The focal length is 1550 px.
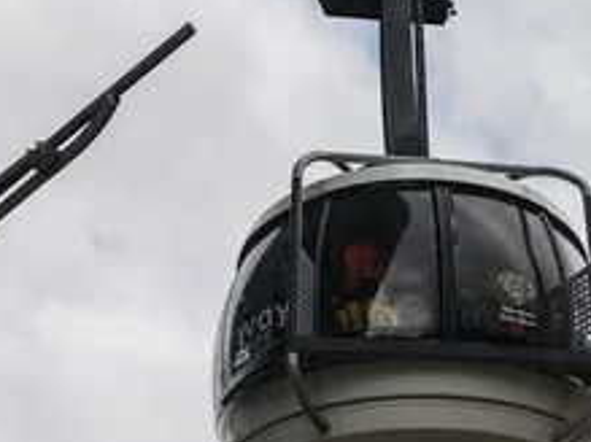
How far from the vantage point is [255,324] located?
8.32 metres

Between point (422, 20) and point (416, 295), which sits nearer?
point (416, 295)

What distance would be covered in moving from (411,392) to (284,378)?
2.35 ft

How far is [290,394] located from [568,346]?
1.46m

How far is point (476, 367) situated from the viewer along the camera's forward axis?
7712 mm

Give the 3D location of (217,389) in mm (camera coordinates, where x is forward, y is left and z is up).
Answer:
(8718, 439, -951)

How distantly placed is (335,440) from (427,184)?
1.53 m

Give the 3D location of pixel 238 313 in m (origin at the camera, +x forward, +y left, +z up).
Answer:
(8.58, 0.31, -0.52)

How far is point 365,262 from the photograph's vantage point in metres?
8.03

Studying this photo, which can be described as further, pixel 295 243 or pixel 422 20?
pixel 422 20

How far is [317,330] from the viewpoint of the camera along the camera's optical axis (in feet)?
25.8

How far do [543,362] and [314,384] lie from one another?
117 centimetres

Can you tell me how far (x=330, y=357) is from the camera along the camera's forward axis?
7.76 m

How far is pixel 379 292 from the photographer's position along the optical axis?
26.1ft

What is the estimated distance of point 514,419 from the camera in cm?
774

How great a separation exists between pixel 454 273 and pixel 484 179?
0.77 metres

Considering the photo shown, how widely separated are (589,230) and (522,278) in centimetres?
68

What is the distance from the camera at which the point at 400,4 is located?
35.4ft

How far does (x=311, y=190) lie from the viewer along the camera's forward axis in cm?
855

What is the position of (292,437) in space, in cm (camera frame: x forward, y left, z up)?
(792, 1, -112)
